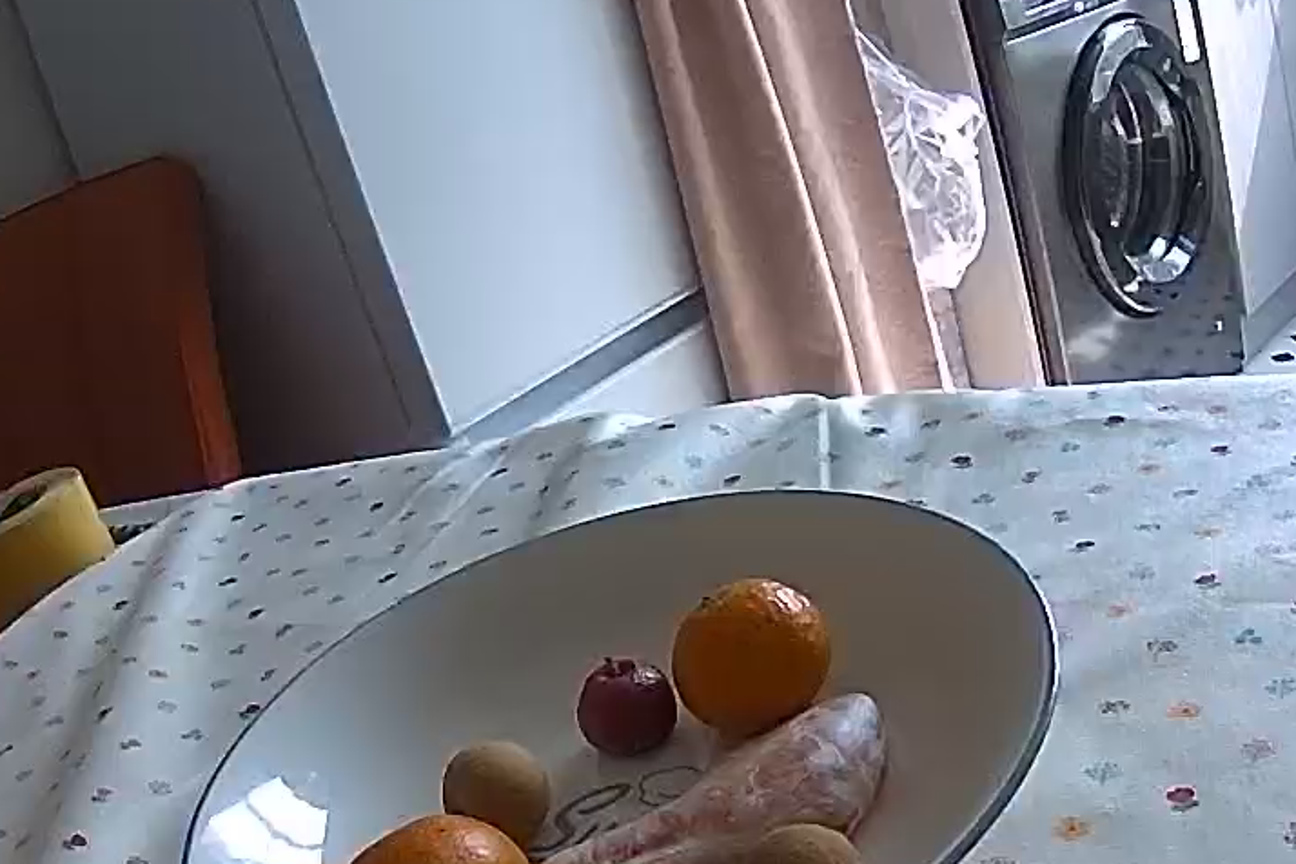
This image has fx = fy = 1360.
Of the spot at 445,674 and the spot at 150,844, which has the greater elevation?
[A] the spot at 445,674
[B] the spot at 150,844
[A] the spot at 445,674
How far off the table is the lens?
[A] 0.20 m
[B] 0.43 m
[A] 0.20 m
